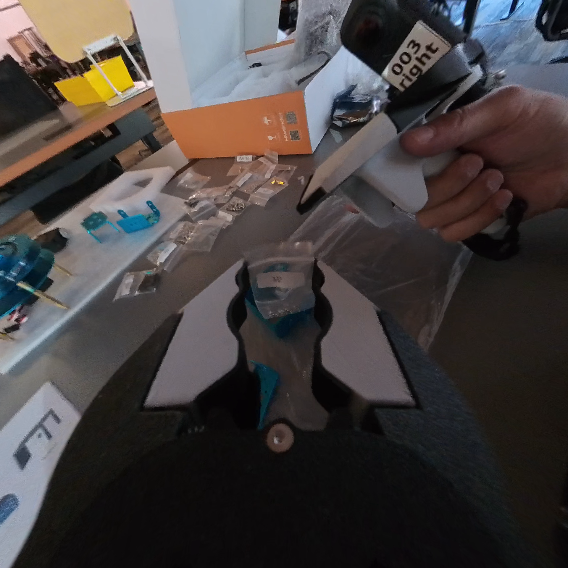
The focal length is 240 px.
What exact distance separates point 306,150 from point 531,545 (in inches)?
17.53

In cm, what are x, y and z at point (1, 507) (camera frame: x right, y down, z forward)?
(-22.3, 17.6, 18.8)

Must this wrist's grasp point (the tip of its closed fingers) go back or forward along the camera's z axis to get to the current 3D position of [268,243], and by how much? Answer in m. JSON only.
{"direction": "forward", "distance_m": 0.141}

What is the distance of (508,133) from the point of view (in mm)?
150

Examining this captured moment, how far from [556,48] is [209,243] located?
3328 mm

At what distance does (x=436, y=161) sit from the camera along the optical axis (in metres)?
0.166

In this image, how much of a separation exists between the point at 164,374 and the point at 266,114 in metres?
0.408

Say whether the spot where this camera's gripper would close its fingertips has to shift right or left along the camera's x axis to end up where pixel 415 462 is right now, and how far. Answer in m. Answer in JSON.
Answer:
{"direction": "right", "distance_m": 0.027}

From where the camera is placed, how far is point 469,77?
0.135 m

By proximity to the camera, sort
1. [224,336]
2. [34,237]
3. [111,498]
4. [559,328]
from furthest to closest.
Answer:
[34,237] > [559,328] > [224,336] > [111,498]

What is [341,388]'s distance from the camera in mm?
67

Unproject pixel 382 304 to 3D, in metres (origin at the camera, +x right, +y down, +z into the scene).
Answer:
(0.088, 0.018, 0.211)

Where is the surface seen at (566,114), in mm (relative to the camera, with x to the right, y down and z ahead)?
(170, -102, 144)

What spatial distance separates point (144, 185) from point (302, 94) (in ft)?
1.121

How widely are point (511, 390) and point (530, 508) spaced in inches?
2.39

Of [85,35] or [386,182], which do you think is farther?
[85,35]

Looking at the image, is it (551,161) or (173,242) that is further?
(173,242)

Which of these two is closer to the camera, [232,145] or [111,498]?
[111,498]

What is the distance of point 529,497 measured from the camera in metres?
0.128

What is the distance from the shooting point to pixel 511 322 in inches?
7.04

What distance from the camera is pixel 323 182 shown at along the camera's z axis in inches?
5.20

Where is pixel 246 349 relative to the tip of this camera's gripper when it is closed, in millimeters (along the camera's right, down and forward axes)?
(-34, 74, 65)

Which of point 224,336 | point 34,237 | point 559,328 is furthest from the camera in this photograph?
point 34,237

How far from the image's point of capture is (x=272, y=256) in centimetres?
13.3

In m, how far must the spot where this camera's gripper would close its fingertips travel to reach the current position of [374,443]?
0.114

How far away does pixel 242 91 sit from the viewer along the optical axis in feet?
1.505

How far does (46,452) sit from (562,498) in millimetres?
362
